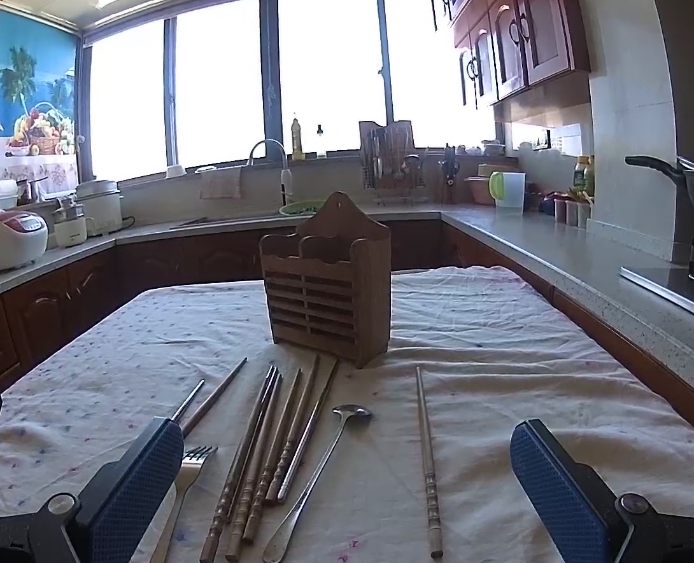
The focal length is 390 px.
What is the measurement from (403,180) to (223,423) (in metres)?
1.670

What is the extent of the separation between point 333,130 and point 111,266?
1385 mm

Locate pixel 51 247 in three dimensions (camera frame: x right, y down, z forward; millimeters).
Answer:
(-1444, -192, 1524)

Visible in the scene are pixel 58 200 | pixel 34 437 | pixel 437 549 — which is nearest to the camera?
pixel 437 549

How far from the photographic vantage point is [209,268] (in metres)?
1.579

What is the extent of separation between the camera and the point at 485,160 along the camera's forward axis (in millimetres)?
1949

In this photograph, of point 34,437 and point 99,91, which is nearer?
point 34,437

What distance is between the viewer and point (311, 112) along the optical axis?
6.907ft

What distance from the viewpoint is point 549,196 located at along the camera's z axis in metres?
1.353

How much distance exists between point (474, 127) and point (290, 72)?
43.51 inches

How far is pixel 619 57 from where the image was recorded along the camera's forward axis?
655mm

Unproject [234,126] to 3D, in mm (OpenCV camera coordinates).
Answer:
(-664, -929, 2149)

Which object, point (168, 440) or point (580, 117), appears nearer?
point (168, 440)

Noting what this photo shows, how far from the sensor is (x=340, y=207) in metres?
0.470

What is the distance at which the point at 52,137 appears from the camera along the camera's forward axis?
1.785 meters

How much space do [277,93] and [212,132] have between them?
0.452m

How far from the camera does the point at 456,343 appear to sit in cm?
46.2

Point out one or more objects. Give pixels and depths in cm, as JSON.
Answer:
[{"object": "flowered tablecloth", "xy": [496, 354], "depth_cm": 41.8}, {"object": "metal spoon", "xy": [281, 541], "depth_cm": 19.9}, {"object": "lone wooden chopstick", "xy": [428, 469], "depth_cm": 25.5}, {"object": "wooden utensil holder", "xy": [328, 287], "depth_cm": 42.3}, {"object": "fork", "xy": [175, 520], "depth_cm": 20.9}]
